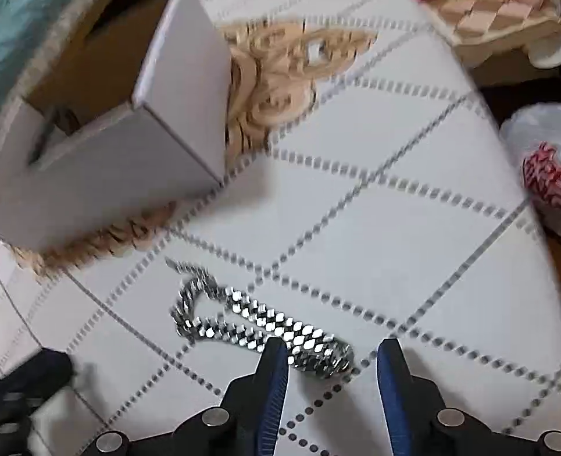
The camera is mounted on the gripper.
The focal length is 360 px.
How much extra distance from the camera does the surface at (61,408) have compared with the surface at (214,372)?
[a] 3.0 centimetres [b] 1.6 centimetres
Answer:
[a]
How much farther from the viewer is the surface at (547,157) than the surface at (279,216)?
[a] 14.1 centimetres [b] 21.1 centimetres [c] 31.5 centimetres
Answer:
[b]
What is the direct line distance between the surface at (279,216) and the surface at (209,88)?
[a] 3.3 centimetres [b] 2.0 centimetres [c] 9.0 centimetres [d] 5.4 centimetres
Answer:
[c]
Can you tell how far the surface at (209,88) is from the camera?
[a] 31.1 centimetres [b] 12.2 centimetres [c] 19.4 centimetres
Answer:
[c]
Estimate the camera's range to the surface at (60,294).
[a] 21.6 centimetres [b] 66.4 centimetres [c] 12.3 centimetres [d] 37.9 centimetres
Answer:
[a]
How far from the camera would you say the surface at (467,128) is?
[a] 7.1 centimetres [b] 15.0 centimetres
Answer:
[b]
